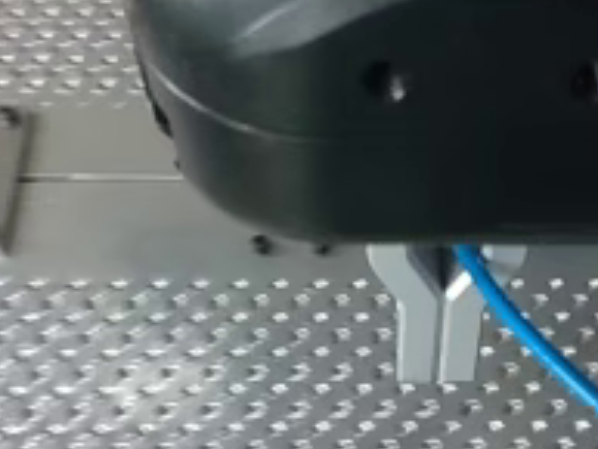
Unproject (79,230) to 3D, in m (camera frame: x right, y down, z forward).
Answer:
(-0.113, 0.004, 0.499)

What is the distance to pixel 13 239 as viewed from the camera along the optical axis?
49.7cm

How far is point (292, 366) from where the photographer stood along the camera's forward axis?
44.5 cm

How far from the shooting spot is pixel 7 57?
0.580 meters

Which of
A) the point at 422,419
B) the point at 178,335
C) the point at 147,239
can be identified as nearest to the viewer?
the point at 422,419

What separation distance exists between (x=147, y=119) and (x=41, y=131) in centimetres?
5.8

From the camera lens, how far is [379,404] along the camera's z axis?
1.415 feet

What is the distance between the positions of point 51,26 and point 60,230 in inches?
6.19

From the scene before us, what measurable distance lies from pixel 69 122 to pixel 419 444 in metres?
0.272

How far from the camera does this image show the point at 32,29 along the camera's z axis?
0.596 metres

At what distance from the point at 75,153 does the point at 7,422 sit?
16.3 centimetres

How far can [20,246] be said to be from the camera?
495 millimetres

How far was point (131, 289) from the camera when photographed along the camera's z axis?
0.476 metres

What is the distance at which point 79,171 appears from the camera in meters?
0.524

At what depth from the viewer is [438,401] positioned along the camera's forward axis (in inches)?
16.91

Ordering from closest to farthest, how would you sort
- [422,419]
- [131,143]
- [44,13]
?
[422,419], [131,143], [44,13]

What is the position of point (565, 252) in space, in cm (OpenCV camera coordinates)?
(13.8, 1.4, 48.0)

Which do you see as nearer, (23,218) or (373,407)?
(373,407)

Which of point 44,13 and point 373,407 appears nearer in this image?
point 373,407

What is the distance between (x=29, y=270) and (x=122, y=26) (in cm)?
18.2

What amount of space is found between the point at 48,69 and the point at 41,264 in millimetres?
140

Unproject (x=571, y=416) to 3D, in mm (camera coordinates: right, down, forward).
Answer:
(126, 89, 422)

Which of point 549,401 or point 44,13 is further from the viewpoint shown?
point 44,13
